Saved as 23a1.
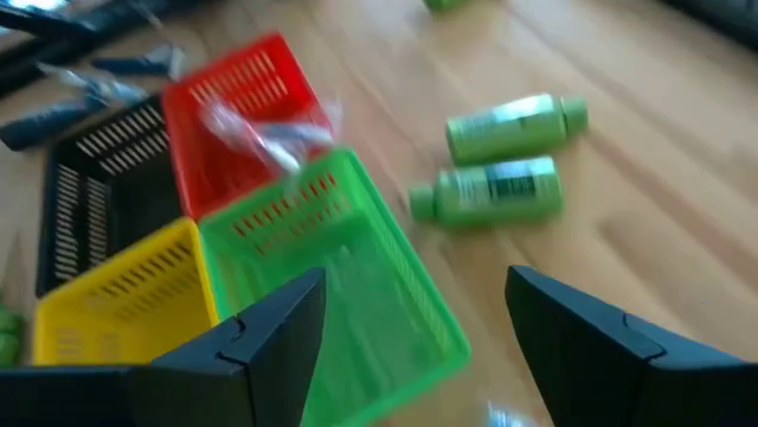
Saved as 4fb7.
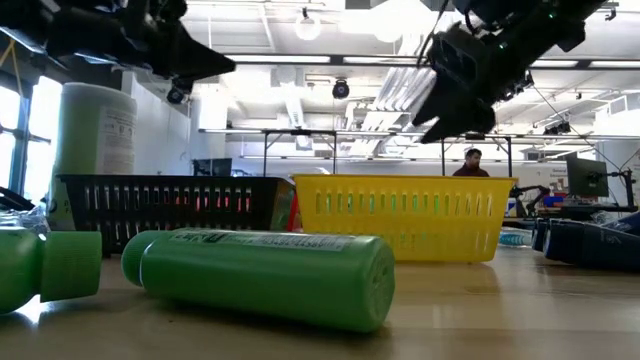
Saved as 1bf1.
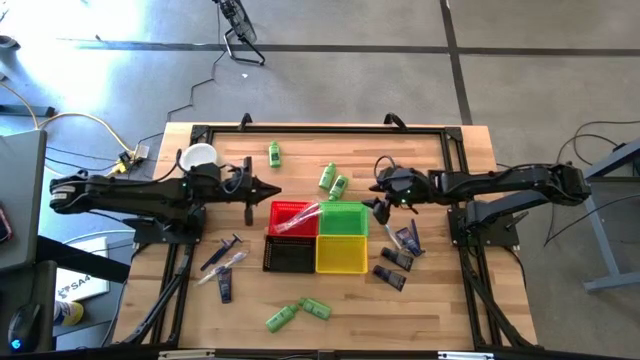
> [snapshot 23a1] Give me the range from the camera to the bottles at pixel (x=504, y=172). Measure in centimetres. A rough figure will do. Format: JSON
{"estimate_cm": 25}
